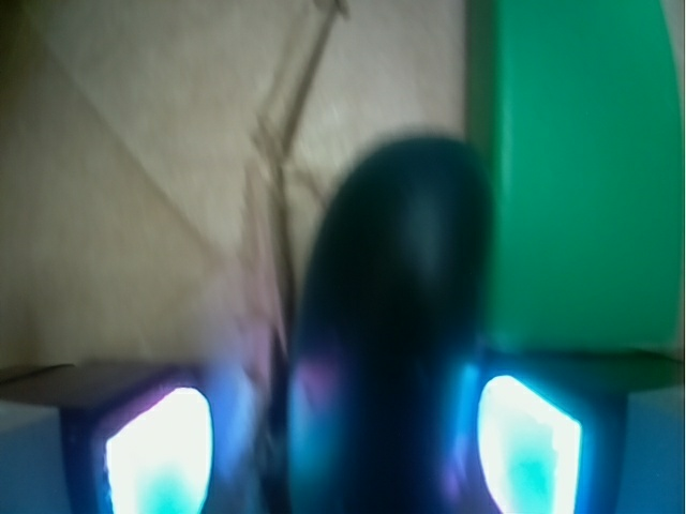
What is the depth value of the green block near (568, 171)? [centimeters] Answer in JSON.

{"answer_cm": 4.7}

In this picture, how far from the camera is the spot at (46, 207)? [centimeters] Answer in JSON.

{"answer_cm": 6.5}

how far is the spot at (480, 105) from the green block near (568, 171) in real life
[centimeters] Answer in JSON.

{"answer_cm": 1.6}

